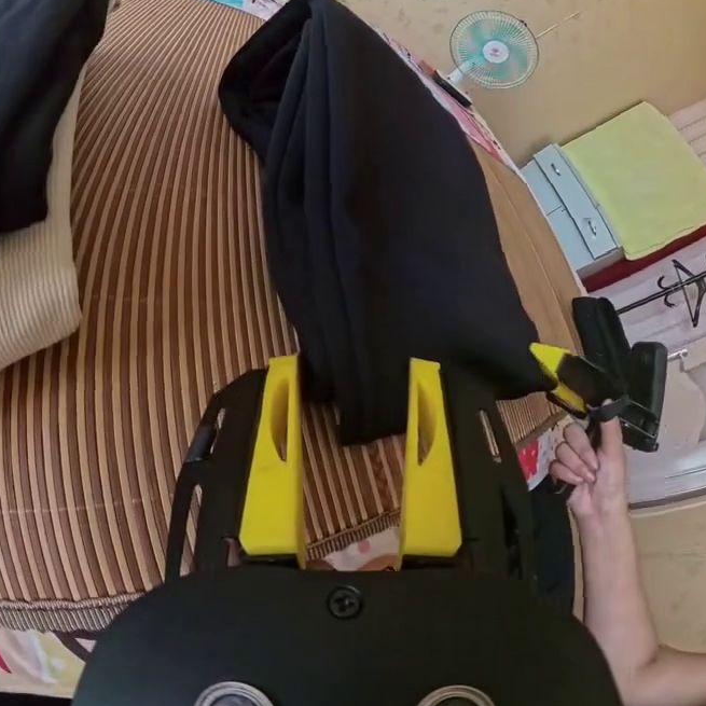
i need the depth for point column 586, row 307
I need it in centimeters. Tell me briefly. Looking through the camera, point column 586, row 307 is about 85.5 cm away.
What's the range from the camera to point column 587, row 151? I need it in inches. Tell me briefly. Point column 587, row 151 appears at a camera distance of 72.1 in.
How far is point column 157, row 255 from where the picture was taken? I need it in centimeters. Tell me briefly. The distance from the camera to point column 157, row 255 is 19.3 cm.
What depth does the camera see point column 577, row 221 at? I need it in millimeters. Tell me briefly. The distance from the camera to point column 577, row 221 is 1933 mm.
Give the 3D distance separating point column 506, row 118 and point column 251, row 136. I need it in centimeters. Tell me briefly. The distance of point column 506, row 118 from point column 251, row 136 is about 267.6 cm.
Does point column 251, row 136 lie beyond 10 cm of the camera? Yep
